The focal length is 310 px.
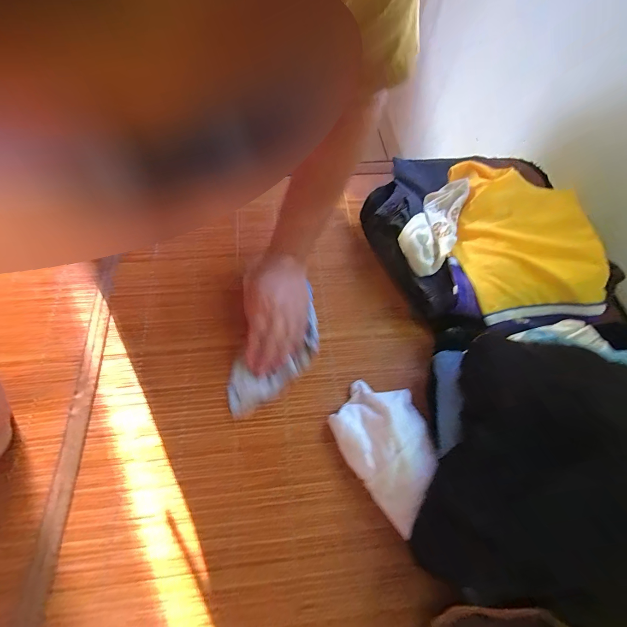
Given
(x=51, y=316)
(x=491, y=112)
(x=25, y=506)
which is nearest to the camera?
(x=25, y=506)

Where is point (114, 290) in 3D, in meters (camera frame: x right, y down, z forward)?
(-0.276, -0.033, 0.424)

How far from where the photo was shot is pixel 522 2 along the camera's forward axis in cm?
78.8

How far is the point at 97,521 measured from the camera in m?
0.31

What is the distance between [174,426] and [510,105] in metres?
1.04

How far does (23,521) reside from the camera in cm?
31.0

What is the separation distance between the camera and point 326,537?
0.31 m

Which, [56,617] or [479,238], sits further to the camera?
[479,238]

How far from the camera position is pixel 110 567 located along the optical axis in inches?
11.54

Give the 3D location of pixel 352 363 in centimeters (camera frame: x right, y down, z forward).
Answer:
(5.1, 6.5, 40.4)

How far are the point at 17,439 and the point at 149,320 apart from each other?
18.9cm

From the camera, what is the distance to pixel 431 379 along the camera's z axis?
37.7 cm

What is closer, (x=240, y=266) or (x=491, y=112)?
(x=240, y=266)

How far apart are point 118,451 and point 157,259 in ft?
0.85

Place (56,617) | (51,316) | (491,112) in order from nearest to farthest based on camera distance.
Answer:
1. (56,617)
2. (51,316)
3. (491,112)

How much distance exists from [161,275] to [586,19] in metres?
1.01

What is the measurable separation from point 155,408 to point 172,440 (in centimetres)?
4.4

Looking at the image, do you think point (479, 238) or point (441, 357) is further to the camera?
point (479, 238)

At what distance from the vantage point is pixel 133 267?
1.456 ft

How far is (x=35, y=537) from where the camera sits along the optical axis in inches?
12.00

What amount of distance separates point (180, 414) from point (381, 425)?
23.2 centimetres

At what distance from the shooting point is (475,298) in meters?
0.39

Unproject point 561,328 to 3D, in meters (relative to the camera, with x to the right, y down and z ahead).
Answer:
(0.305, 0.018, 0.379)
